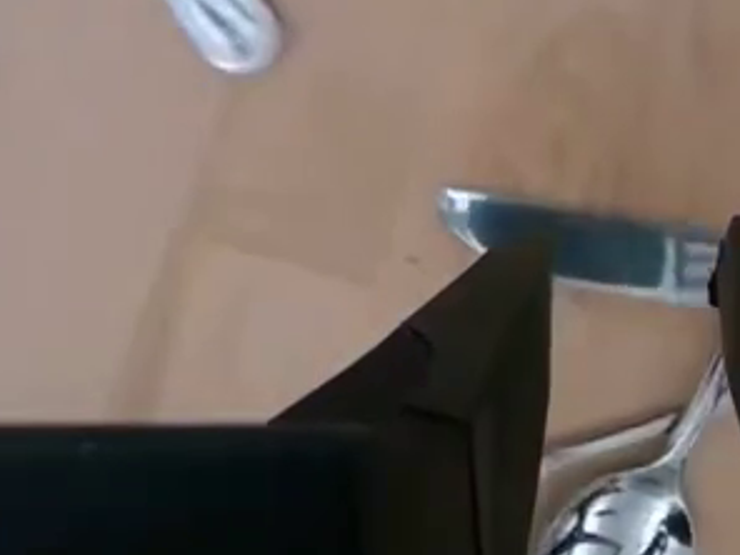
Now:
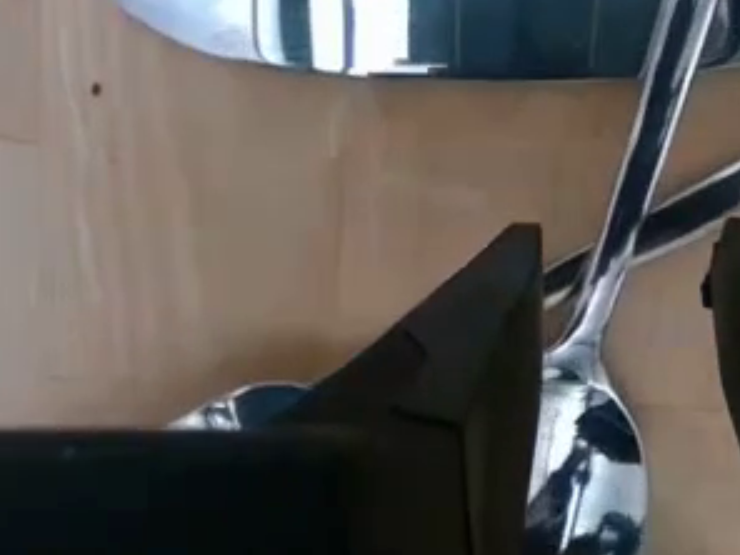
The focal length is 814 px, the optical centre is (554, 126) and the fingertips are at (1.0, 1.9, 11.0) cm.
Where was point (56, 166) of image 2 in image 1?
[377, 300]
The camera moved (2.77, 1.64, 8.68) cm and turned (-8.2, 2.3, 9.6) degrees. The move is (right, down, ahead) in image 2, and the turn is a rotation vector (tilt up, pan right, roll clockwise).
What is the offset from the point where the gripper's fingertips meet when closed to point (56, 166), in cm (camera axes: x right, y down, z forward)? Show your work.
In image 1: (377, 300)
Lens distortion: small
With the camera's turn undone = (377, 300) rotated by (8.2, -2.3, -9.6) degrees = (369, 212)
Shift in x = 369 − 56 = 313 px
Pixels from centre = 369 − 554 = -185 px
Depth = (focal length × move right − pixels from centre × move ahead) ÷ shift = (814 × 2.77 − (-185) × 8.68) ÷ 313 = (2254.78 − (-1605.8)) ÷ 313 = 3860.58 ÷ 313 = 12.3 cm
Right of the camera = (x − centre x) × depth ÷ focal length = (56 − 554) × 12.3 ÷ 814 = -7.5 cm
Down from the camera = (y − centre y) × depth ÷ focal length = (166 − 126) × 12.3 ÷ 814 = 0.6 cm
Offset = (right, down, depth) − fingertips = (-7.5, 0.6, 12.3) − (1.0, 1.9, 11.0) = (-8.5, -1.3, 1.3) cm
Between the fingers? no
